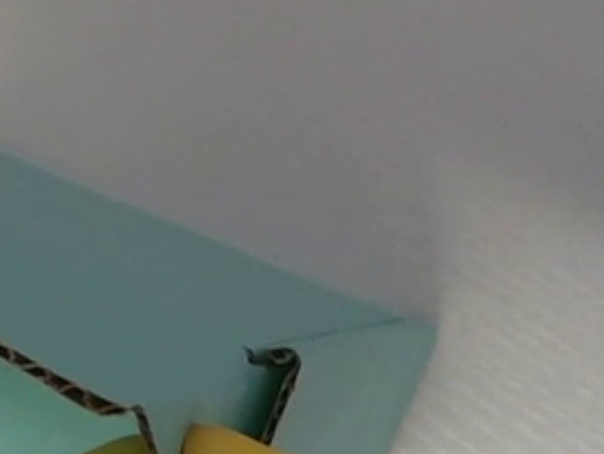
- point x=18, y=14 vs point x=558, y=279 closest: Point x=558, y=279.
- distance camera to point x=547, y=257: 199 mm.
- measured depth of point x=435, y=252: 205 mm.
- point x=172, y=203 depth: 223 mm.
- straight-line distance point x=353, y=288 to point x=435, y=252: 20 mm.
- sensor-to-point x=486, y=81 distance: 205 mm.
